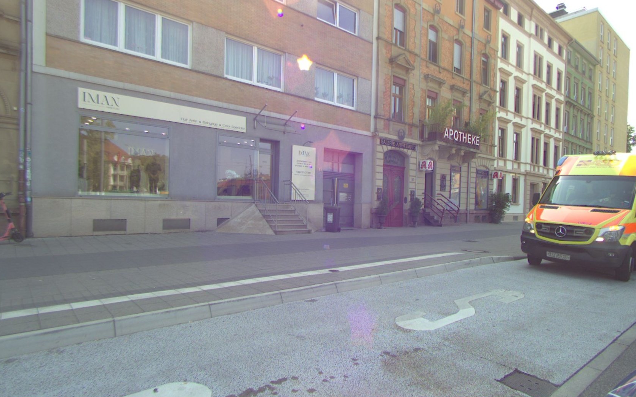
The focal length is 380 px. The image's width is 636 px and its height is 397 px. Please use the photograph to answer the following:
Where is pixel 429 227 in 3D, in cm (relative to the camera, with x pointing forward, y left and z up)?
(1936, -573, -142)

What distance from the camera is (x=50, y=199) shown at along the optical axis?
1042 centimetres

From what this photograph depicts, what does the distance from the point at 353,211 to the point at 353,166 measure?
2131 millimetres

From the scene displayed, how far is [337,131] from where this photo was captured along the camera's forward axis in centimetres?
1734

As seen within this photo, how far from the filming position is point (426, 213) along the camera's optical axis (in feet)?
70.6

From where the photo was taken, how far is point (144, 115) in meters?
12.0

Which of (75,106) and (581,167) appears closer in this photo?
(581,167)

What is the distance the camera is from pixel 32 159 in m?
10.2

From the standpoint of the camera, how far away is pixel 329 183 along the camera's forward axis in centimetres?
1780

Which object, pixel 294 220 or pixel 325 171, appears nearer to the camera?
pixel 294 220

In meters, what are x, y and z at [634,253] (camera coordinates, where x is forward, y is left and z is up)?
(7.57, -6.34, -1.07)

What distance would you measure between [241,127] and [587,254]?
11200 mm

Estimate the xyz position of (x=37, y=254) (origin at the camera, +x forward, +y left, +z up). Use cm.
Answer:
(767, 571, -110)

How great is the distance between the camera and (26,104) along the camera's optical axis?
1012 cm

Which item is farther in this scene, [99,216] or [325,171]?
[325,171]

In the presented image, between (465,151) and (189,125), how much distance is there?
58.4 ft

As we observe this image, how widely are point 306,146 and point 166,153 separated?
569cm

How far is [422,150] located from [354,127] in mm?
5349

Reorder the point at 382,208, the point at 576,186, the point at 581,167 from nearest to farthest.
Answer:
the point at 581,167
the point at 576,186
the point at 382,208

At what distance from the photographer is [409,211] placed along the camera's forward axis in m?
20.6

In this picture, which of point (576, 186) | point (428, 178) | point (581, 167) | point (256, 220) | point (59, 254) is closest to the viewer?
point (59, 254)

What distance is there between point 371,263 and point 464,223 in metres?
18.0

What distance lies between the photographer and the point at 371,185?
18843 mm
